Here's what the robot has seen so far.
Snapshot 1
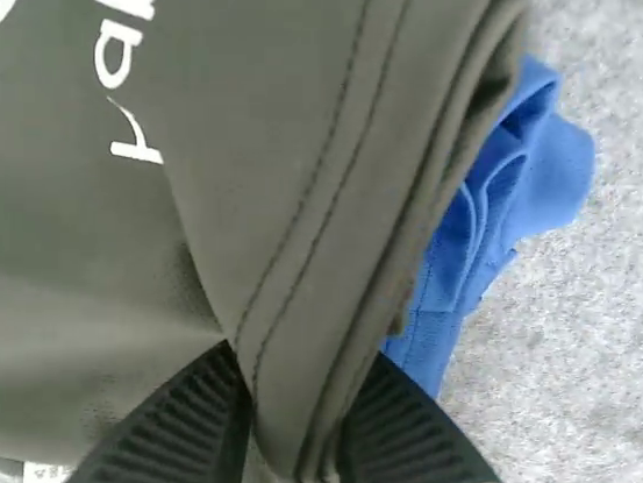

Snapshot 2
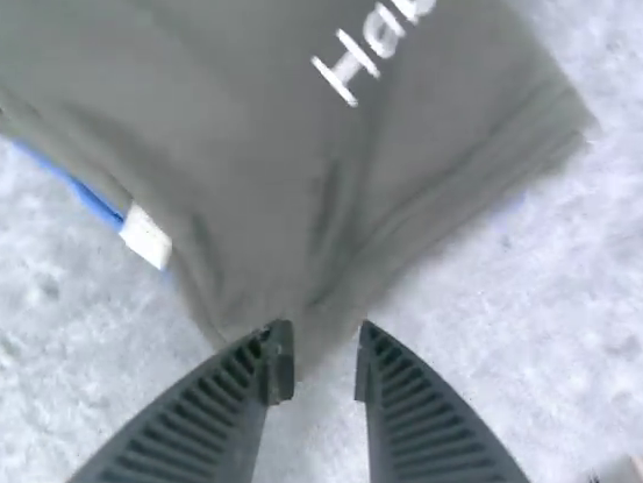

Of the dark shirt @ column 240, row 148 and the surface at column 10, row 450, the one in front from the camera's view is the dark shirt @ column 240, row 148.
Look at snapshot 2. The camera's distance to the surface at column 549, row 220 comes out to 24.6 cm.
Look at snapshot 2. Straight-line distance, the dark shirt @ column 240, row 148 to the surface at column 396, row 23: 7.5 cm.
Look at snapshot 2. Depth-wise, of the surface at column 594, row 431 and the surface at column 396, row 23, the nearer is the surface at column 396, row 23.
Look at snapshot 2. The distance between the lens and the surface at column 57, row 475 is 26.8 cm.
